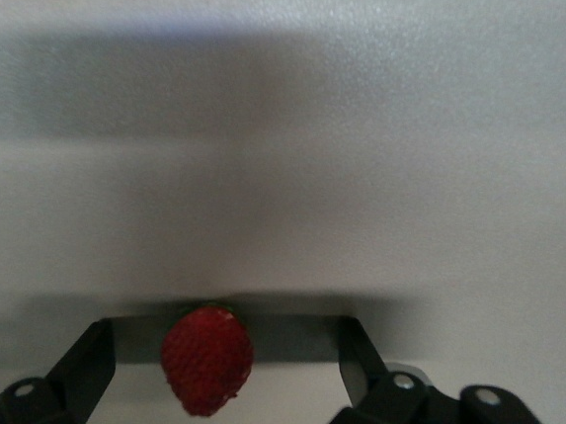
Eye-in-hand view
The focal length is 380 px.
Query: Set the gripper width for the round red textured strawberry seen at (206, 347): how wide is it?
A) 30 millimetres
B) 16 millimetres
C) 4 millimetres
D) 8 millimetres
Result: A
